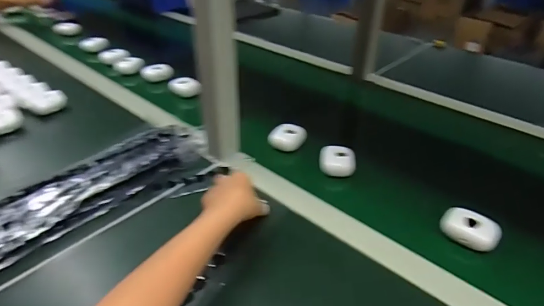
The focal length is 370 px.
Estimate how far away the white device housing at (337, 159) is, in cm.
57.3
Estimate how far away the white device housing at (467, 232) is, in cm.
46.3
